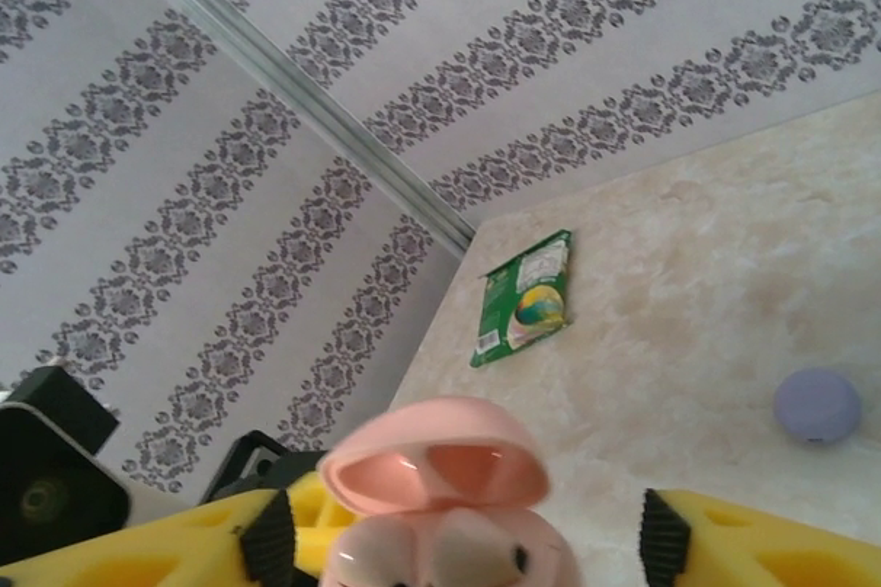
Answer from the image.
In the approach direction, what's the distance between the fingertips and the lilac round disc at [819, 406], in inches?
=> 8.7 inches.
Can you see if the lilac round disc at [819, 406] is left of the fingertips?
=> No.
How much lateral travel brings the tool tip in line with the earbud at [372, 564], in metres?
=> Left by 0.017 metres.
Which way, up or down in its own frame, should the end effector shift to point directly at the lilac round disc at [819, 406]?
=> Down.
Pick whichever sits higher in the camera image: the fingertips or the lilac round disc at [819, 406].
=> The lilac round disc at [819, 406].
